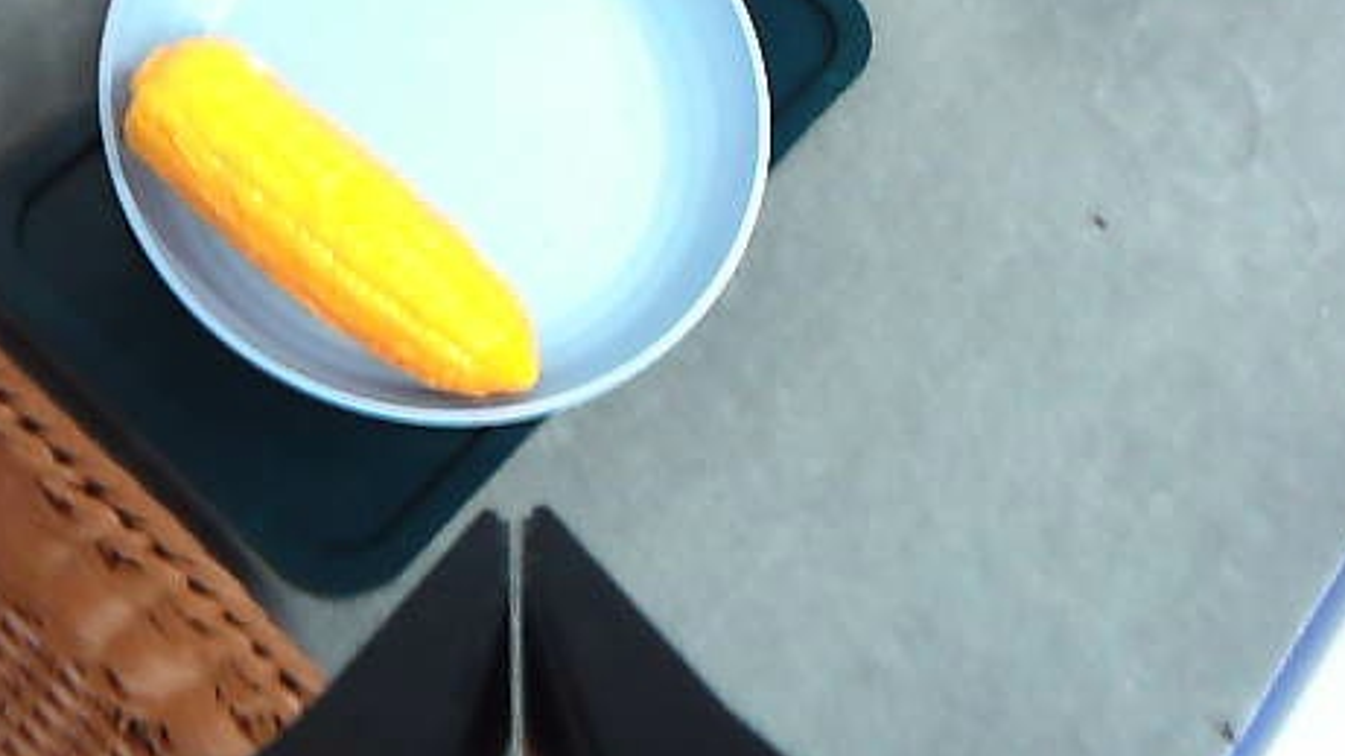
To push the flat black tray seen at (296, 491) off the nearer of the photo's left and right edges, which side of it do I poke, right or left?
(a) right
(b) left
a

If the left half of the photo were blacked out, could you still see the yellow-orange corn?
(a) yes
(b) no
b

